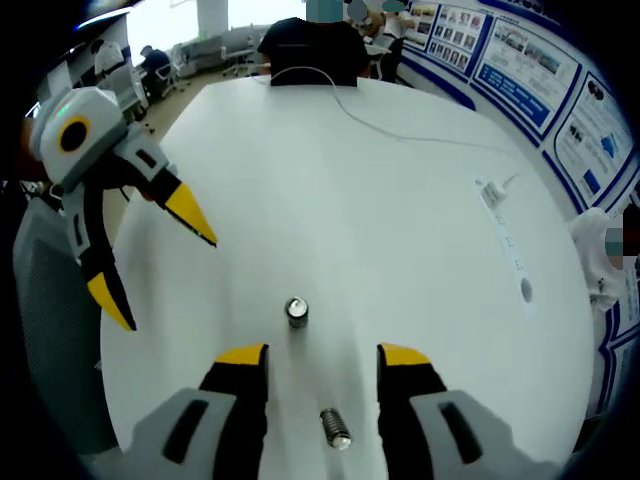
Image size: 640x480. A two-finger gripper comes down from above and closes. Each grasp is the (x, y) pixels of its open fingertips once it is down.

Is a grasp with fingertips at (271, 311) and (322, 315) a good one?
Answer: Yes

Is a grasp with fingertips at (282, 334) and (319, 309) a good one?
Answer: Yes

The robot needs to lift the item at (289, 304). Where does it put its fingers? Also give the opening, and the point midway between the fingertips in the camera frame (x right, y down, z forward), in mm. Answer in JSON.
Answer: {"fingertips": [[273, 318], [320, 312]], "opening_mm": 35, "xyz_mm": [-20, 52, 151]}

